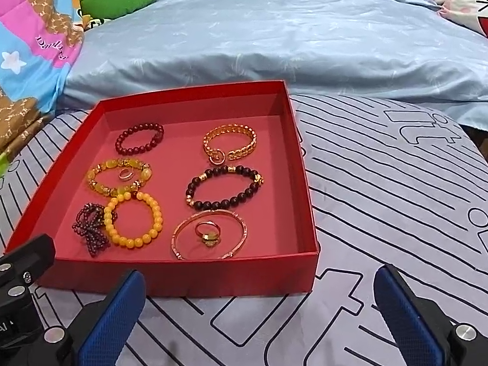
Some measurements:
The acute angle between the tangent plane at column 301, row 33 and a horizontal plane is 2 degrees.
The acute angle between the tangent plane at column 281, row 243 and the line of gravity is 88 degrees.
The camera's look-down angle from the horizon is 43 degrees.
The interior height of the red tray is 5.0 cm.
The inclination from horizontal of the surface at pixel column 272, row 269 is 90 degrees.
